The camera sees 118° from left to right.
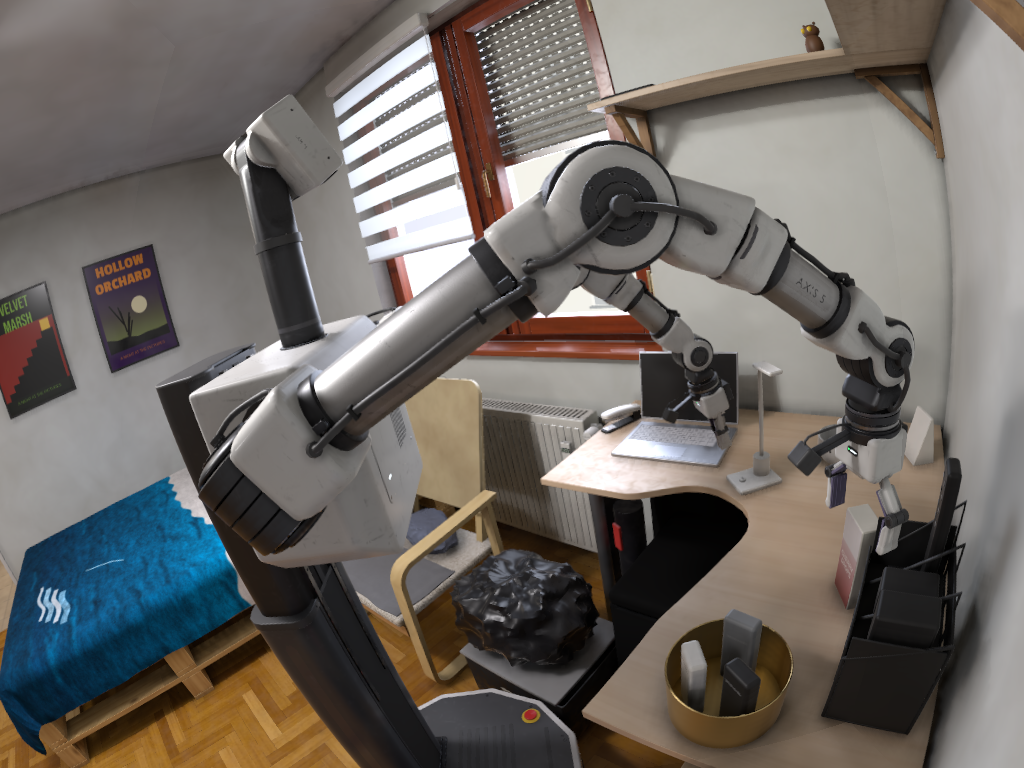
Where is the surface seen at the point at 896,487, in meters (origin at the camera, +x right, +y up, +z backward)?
(0.829, -0.223, -0.837)

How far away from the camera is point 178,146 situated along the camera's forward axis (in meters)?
2.418

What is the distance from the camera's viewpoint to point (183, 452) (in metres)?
0.564

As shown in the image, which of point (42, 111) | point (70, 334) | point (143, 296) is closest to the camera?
point (42, 111)

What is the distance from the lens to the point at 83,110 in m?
1.398

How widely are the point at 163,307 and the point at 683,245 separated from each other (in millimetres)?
3469

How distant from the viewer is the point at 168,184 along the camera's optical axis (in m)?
2.672

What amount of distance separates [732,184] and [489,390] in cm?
132.7

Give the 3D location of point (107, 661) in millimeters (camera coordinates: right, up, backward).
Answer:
(-1489, -1022, -1203)

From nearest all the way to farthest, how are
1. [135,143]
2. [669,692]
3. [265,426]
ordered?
[265,426] < [669,692] < [135,143]

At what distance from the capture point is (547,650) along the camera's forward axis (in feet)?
3.908

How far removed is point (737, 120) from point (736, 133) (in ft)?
0.119

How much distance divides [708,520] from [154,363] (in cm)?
332.1

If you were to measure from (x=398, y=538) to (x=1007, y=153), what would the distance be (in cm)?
88.1

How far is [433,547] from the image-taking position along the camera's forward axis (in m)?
1.455

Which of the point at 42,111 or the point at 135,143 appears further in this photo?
the point at 135,143

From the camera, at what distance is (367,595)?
5.134 feet

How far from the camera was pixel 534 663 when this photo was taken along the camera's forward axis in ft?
4.099

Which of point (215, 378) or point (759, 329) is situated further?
point (759, 329)

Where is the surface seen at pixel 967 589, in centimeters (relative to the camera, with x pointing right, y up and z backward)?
(65.1, -29.4, -45.7)

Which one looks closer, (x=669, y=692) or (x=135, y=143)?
(x=669, y=692)

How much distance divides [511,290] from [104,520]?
3044 millimetres

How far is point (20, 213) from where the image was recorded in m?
1.913
